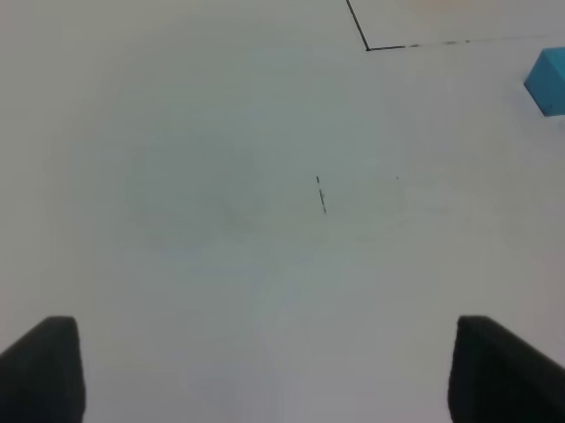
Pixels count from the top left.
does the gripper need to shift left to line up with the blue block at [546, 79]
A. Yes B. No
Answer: B
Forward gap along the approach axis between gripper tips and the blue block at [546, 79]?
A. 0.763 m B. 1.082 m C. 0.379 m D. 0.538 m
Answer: C
